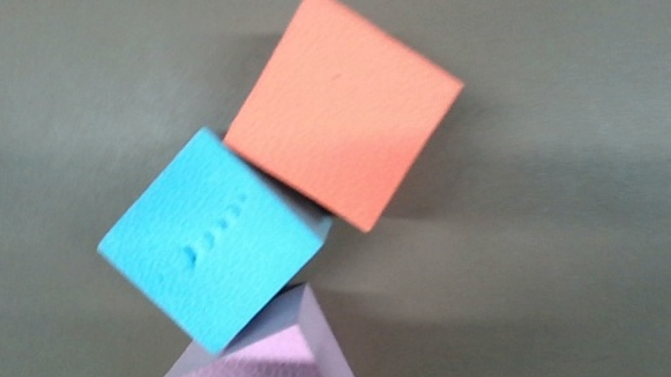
I need the width of the light blue block at (213, 238). (Unit: mm) -> 58 mm
How wide is the orange block at (343, 108) from the gripper's point of view, in mm? -> 59 mm
How far into the scene is the light blue block at (213, 238), counting from the camera, in mm? -> 187 mm
